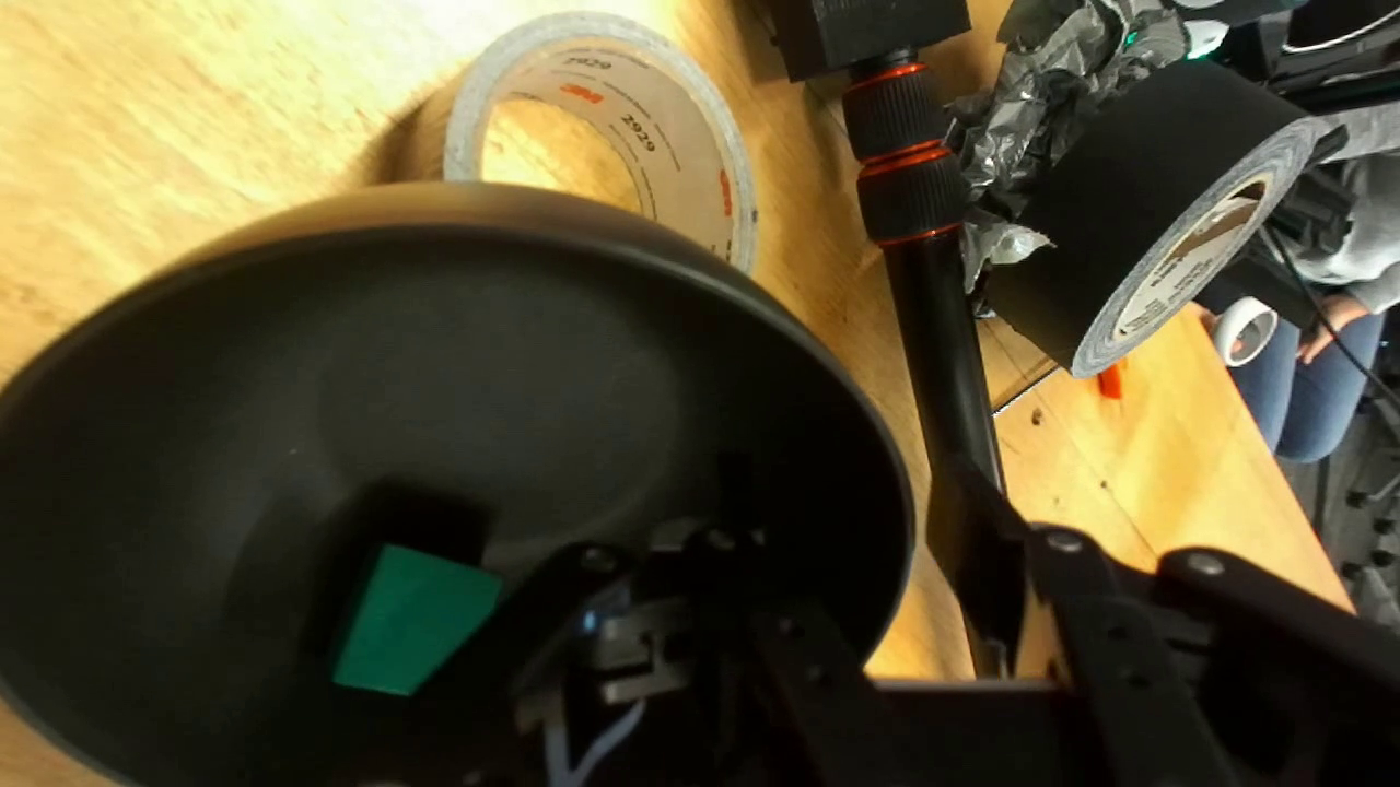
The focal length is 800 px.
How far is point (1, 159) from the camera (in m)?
0.174
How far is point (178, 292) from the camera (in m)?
0.106
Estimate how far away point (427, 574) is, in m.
0.199
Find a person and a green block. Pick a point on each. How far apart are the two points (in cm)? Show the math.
Person: pixel (1311, 377), depth ≈ 139.8 cm
Green block: pixel (416, 622), depth ≈ 19.7 cm
Gap across the image ≈ 113.0 cm
Depth gap = 139.8 - 19.7 = 120.1 cm
Straight-line distance = √(gap across the image² + depth gap²) = √(113.0² + 120.1²) = 164.9 cm
